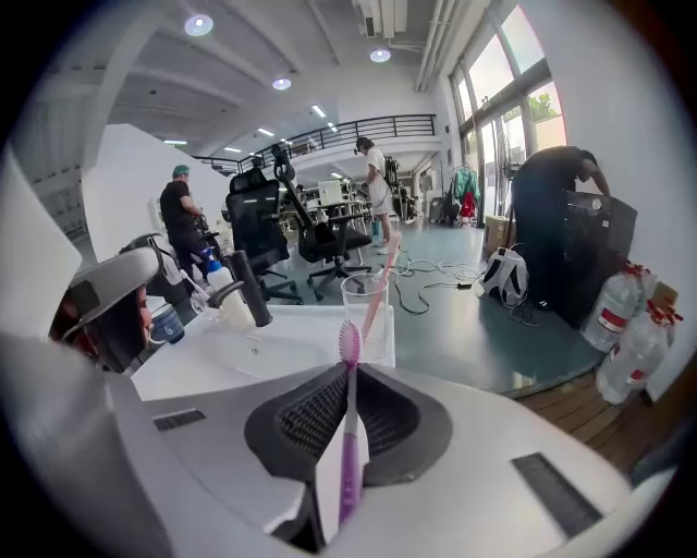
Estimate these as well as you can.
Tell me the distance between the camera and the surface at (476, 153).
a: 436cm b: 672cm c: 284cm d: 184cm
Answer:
c
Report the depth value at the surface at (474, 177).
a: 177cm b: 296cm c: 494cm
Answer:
b
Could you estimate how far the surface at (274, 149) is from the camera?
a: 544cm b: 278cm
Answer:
a
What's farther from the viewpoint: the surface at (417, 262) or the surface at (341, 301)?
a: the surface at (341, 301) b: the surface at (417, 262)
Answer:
b
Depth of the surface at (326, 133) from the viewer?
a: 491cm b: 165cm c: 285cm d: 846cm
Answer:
a
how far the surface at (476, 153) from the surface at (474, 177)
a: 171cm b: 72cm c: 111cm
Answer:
b
